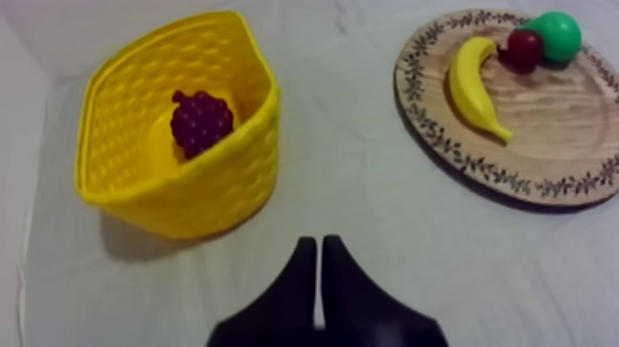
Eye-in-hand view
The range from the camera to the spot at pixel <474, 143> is 0.327 meters.
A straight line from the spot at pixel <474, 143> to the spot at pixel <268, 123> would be 0.206 meters long.
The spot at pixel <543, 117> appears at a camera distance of 0.334 meters.
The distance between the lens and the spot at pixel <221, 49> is 0.398 meters.
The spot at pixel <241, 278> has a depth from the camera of 0.304 meters.
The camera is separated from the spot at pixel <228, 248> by 0.321 meters.
